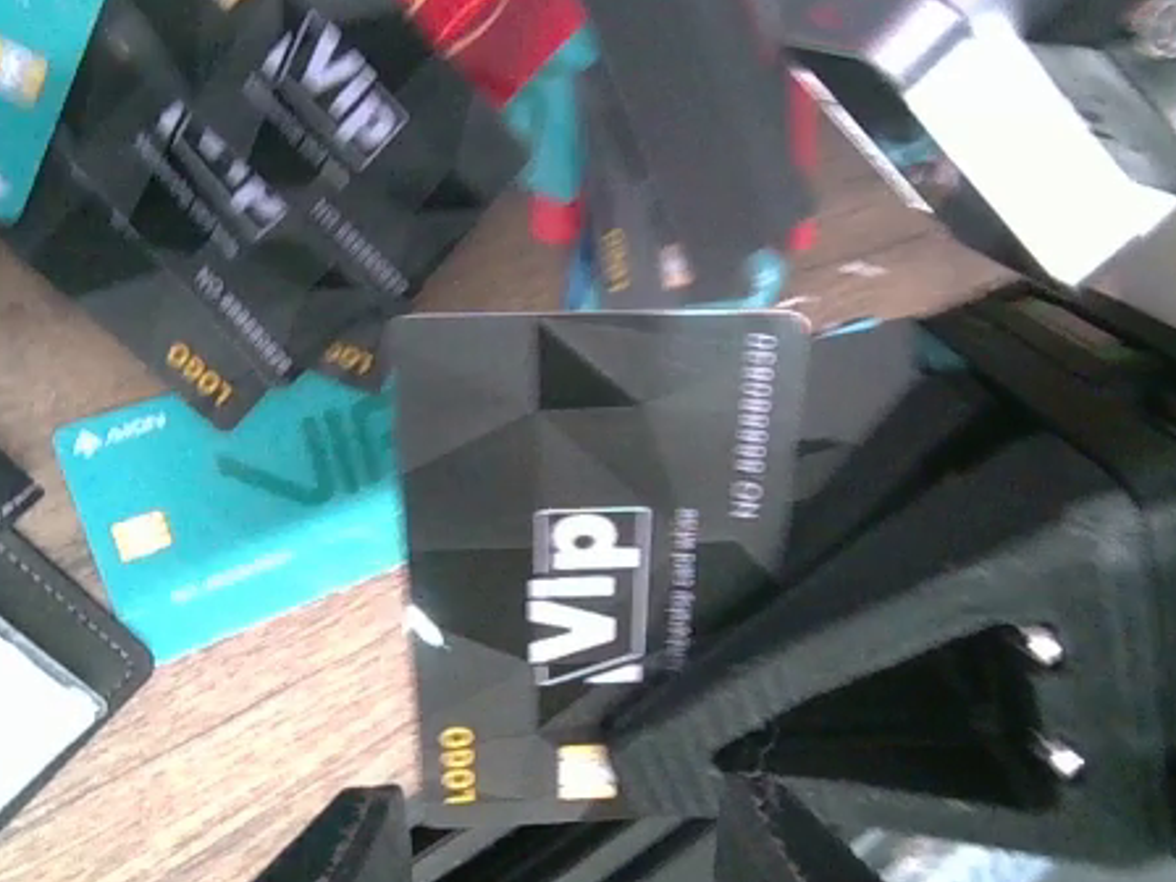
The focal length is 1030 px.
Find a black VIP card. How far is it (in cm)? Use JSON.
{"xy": [597, 460], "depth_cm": 14.4}
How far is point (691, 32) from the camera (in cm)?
27.6
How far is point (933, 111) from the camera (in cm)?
11.3
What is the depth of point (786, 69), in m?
0.296
